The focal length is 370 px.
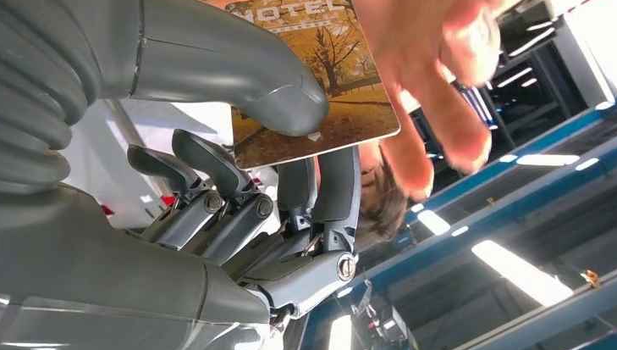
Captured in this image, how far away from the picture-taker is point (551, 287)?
2.208 meters

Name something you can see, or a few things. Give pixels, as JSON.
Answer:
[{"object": "card", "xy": [318, 74]}]

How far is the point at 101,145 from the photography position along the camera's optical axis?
1.357 metres

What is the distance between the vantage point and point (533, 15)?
2.537 meters

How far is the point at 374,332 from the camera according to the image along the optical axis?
6.868 ft

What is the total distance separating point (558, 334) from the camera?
1.991 meters

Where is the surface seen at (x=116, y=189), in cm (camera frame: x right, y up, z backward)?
(-68.2, -5.2, -131.2)

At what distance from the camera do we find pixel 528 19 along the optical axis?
8.494 feet

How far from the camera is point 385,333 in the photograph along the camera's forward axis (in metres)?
2.052

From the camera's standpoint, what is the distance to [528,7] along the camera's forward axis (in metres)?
2.516

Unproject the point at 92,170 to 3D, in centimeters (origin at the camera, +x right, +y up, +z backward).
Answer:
(-76.1, 1.4, -130.6)
